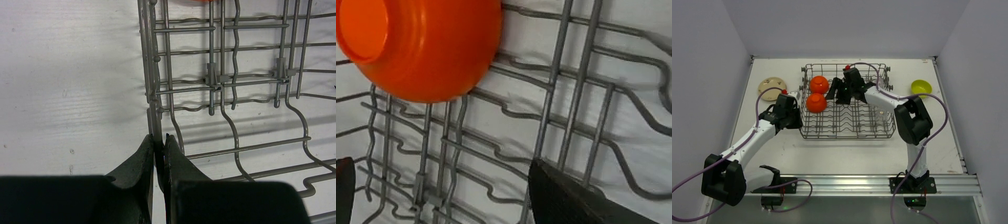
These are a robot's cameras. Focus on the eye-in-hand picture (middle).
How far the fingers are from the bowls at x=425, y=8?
Around 98 mm, I'd say.
